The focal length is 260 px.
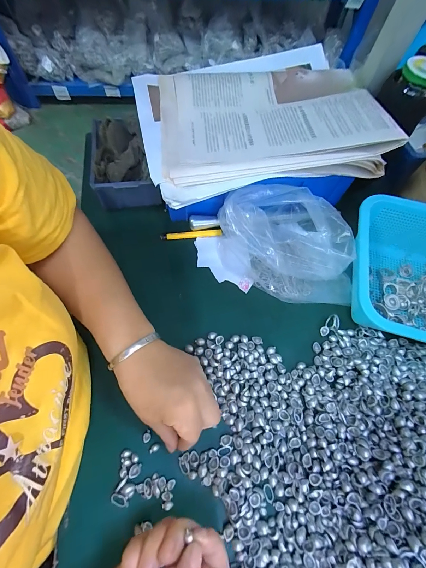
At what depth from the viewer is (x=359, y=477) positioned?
0.26 metres

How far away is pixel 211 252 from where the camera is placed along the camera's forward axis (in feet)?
1.23

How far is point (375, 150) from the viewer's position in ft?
0.99

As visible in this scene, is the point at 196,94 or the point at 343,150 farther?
the point at 196,94

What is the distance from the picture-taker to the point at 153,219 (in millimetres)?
400

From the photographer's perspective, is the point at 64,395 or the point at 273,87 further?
the point at 273,87

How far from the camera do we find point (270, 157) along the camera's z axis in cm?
30.6

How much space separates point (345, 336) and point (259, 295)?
120 mm

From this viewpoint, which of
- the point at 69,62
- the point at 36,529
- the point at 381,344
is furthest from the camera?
the point at 69,62

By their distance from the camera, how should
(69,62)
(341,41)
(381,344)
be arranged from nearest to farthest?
1. (381,344)
2. (341,41)
3. (69,62)

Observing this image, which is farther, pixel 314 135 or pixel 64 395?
pixel 314 135

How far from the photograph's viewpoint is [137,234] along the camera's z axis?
1.263 ft

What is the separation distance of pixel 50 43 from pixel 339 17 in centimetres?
191.6

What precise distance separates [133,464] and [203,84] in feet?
1.55

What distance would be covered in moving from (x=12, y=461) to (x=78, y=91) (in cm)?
228.4

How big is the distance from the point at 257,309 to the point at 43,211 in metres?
0.26

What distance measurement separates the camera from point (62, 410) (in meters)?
0.20

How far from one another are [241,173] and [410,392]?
312mm

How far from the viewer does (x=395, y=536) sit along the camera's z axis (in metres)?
0.23

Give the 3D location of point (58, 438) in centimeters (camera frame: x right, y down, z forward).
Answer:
(-11.6, 11.6, 19.6)

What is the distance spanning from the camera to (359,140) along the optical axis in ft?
0.97

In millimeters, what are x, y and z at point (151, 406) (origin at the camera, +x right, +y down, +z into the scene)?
(-55, 108, 229)

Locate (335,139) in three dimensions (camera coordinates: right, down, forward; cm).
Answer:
(14.1, -16.6, 29.9)
